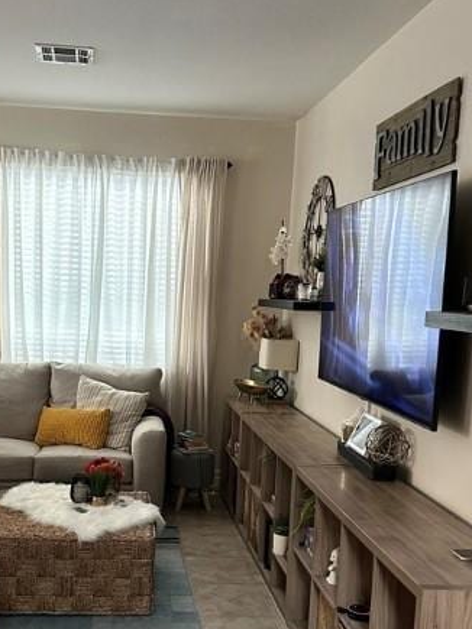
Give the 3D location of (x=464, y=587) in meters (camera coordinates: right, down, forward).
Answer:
(0.57, 0.69, 1.97)

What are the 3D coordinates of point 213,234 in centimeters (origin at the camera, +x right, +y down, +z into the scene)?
(-15, -51, 527)

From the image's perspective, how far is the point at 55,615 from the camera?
125 inches

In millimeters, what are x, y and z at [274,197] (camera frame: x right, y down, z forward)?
(247, -768, 5447)

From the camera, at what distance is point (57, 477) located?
425cm

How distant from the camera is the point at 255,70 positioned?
13.7ft

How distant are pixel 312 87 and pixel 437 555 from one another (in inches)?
117

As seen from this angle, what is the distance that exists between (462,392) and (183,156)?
10.2 ft

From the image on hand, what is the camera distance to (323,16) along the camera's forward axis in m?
3.36

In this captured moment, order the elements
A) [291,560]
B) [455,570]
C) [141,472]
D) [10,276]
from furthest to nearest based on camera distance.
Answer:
[10,276] > [141,472] > [291,560] > [455,570]

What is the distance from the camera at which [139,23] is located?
346 centimetres

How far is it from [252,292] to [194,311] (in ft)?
1.45

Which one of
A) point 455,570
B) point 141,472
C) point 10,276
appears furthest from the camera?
point 10,276

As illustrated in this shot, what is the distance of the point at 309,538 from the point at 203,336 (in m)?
2.23

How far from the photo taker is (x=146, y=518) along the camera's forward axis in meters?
3.38

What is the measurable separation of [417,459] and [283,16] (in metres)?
1.83

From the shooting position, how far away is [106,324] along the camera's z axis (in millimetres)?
5246

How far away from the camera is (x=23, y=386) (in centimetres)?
482

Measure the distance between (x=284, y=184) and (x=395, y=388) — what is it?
8.88ft

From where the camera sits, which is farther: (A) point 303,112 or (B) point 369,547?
(A) point 303,112

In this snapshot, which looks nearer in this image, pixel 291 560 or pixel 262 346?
pixel 291 560

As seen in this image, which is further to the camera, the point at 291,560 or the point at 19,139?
the point at 19,139

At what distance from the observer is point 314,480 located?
2998 mm
